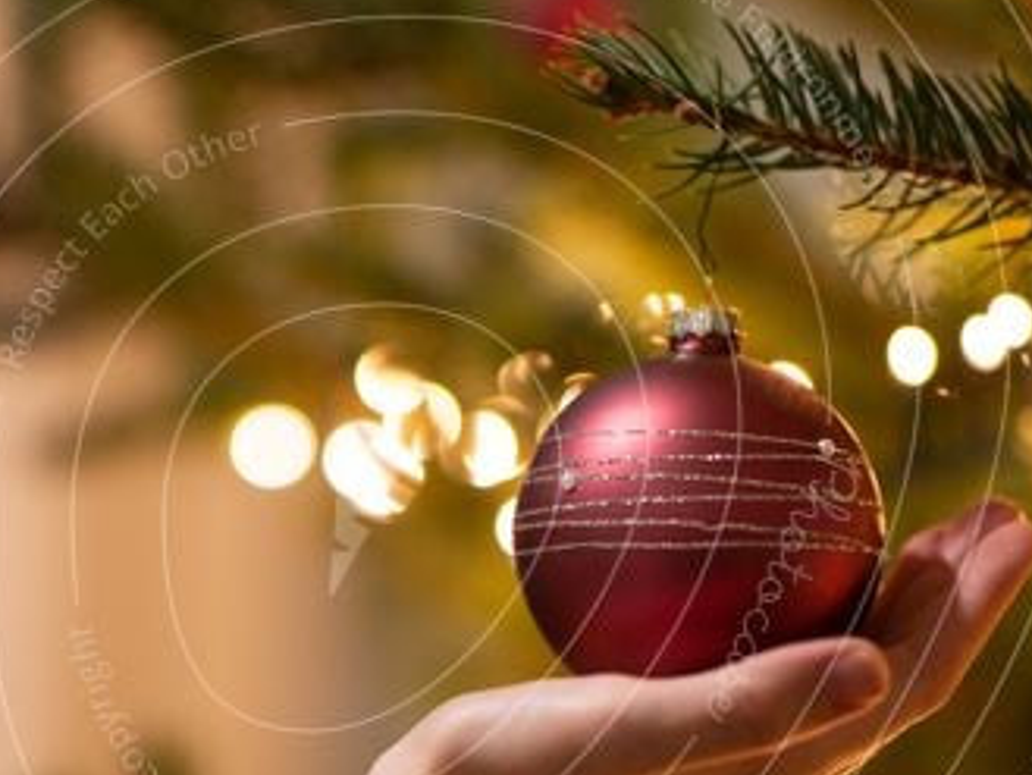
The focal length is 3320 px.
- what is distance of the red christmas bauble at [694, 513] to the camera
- 70.7 centimetres.
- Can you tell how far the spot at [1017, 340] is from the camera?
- 91.0 centimetres.
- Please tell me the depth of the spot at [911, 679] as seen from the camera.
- 78.9 centimetres.
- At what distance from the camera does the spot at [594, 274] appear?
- 98.6 centimetres.
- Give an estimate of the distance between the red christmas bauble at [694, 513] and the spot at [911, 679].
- 10.8 centimetres.
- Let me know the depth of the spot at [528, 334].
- 95.4 centimetres.
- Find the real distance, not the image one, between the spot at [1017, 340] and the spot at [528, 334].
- 13.9 centimetres.
